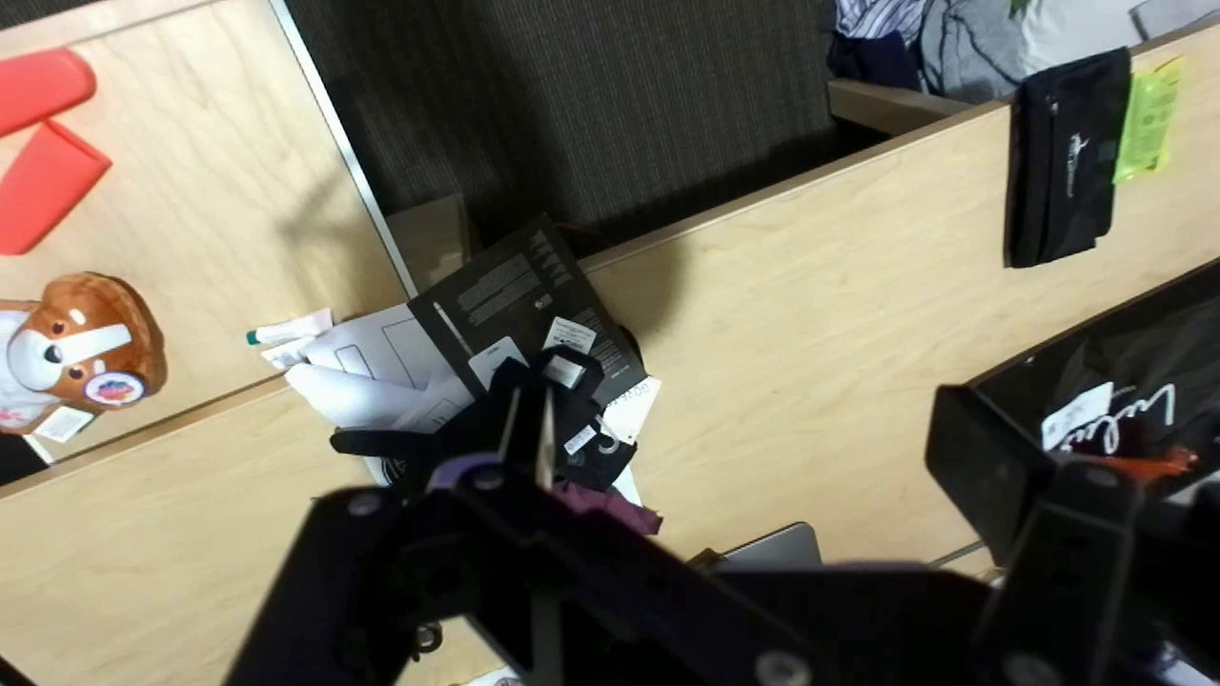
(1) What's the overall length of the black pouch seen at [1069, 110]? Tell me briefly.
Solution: About 166 mm, I think.
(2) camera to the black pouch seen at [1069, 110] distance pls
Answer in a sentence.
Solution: The depth is 568 mm.
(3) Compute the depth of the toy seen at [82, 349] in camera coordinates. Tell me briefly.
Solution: Estimated at 512 mm.
